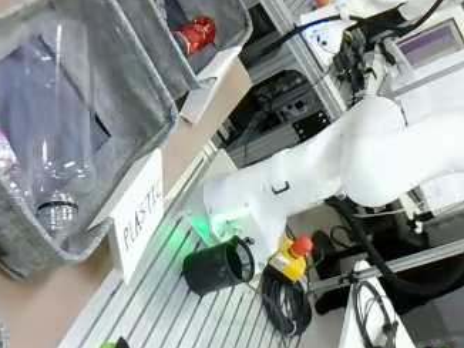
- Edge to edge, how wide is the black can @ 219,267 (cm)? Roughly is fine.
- Around 8 cm.
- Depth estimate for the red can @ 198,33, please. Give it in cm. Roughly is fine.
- Around 83 cm.
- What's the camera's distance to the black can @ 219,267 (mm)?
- Around 894 mm.
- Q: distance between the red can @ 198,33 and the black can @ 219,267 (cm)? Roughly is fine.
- Around 40 cm.
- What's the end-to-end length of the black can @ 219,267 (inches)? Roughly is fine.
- Around 5 in.
